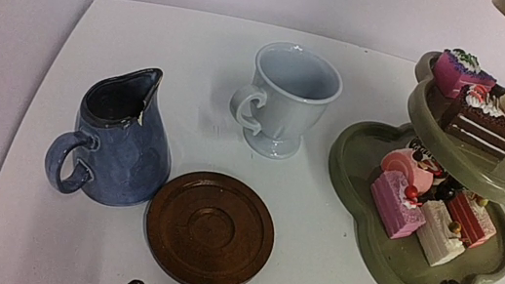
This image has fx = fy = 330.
Q: Were the photo reflected across its vertical midline, where would the chocolate slice seen at x=478, y=124 end up, left or right? Return JSON.
A: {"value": "left"}
Q: From the camera's view, which of the two is not the leftmost: the pale mug seen at x=287, y=100 or the dark blue mug seen at x=115, y=143? Return JSON.
A: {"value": "the pale mug"}
Q: Scanning the image from right to left, is the dark blue mug seen at x=115, y=143 passed before the chocolate slice seen at x=478, y=124? Return JSON.
A: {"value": "no"}
